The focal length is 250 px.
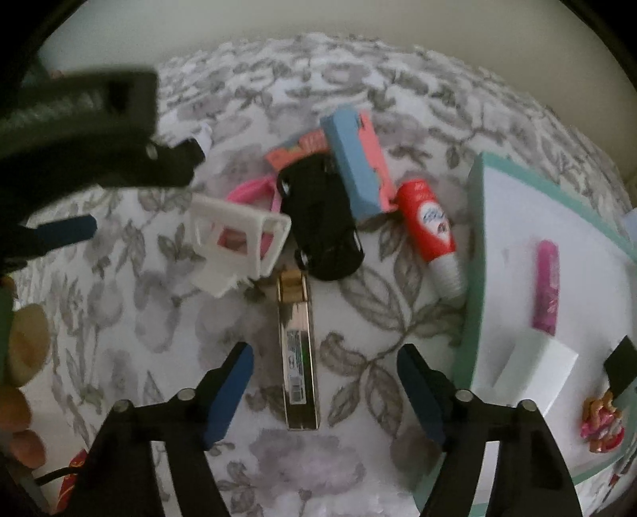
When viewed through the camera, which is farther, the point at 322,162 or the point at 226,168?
the point at 226,168

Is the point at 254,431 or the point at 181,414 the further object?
the point at 254,431

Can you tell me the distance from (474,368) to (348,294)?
0.079 meters

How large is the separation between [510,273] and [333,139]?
0.140 m

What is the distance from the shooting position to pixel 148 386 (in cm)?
12.9

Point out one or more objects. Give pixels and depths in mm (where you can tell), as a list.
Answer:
- metallic bar (299, 350): 113 mm
- pink tube (548, 288)

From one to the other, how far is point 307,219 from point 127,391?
0.602ft

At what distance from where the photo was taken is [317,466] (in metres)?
0.110

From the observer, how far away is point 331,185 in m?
0.126

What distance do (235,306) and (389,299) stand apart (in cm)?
9.1

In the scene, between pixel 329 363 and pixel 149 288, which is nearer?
pixel 329 363

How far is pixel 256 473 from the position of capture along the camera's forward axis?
11.0cm

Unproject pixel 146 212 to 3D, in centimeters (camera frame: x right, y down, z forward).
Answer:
(-15.7, -6.0, 17.2)

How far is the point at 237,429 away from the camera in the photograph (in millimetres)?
120

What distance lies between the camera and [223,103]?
0.208 metres

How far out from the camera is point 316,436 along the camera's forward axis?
11.6 centimetres

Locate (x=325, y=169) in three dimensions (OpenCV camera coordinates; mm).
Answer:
(1, -62, 127)

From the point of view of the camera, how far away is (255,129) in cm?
18.6
